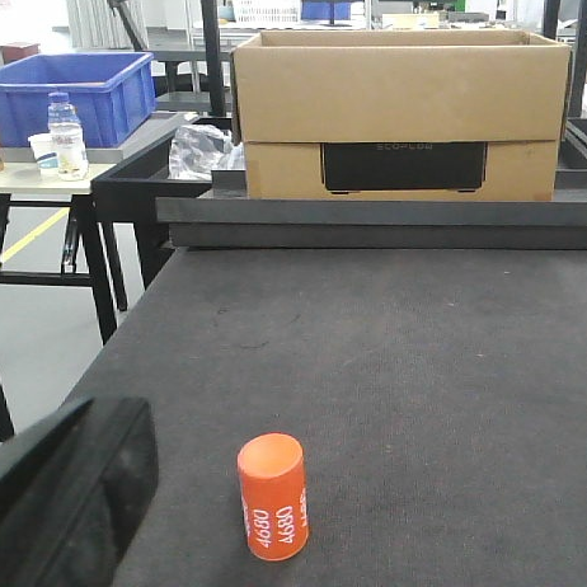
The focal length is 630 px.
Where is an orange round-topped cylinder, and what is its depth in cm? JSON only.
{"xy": [271, 459], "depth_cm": 44.1}
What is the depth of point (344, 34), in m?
1.032
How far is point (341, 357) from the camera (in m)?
0.691
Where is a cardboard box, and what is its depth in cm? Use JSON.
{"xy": [440, 116], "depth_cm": 88.4}
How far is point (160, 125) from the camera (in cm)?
167.7
